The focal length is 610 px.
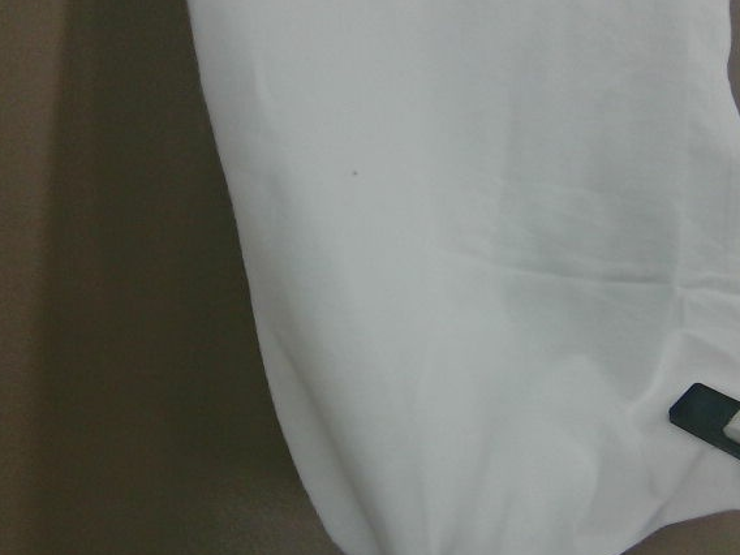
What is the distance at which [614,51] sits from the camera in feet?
0.991

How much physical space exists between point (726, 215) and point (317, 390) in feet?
0.968

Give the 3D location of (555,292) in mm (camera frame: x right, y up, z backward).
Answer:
(83, -7, -269)

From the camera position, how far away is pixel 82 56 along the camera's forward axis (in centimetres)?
18.0

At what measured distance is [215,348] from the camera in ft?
0.640

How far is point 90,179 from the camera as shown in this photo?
0.588ft

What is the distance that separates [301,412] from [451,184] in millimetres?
125

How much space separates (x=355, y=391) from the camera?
0.150m

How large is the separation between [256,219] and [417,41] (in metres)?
0.118

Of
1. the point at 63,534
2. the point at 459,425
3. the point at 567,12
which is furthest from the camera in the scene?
the point at 567,12

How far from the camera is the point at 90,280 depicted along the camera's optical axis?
0.583 ft

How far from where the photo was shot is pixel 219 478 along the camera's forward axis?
0.194 m

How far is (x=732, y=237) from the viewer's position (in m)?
0.343

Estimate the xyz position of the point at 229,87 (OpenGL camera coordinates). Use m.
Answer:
(-0.041, 0.056, -0.179)

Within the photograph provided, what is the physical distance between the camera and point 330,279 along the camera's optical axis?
0.164 meters

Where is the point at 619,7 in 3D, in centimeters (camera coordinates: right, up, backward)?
(12.6, 13.7, -30.6)

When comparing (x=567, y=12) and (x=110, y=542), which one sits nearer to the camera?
(x=110, y=542)

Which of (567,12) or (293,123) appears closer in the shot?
(293,123)

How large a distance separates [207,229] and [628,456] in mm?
208

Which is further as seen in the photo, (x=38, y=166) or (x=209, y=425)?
(x=209, y=425)

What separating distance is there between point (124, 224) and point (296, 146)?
2.25 inches

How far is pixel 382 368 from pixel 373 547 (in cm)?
4.4

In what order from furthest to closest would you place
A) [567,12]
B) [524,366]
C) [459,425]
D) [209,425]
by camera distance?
[567,12] → [524,366] → [459,425] → [209,425]
